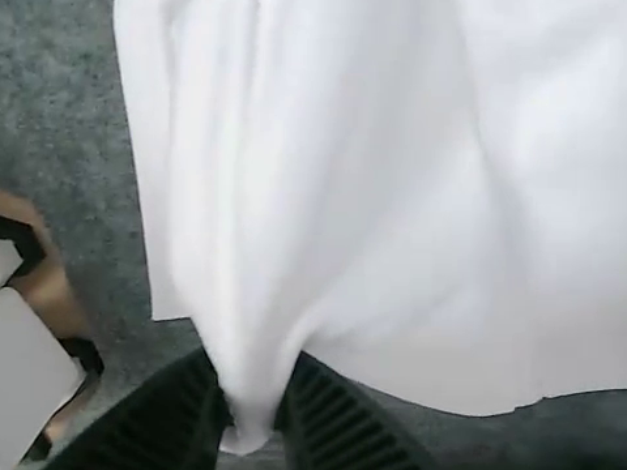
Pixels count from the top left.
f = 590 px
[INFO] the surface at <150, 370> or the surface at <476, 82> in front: surface at <476, 82>
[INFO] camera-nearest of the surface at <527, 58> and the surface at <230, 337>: surface at <230, 337>
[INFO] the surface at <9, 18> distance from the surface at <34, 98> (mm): 24
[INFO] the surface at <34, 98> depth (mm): 188
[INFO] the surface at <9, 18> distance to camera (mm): 177
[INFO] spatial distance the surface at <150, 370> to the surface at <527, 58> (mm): 176
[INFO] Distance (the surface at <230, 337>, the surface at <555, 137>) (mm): 98
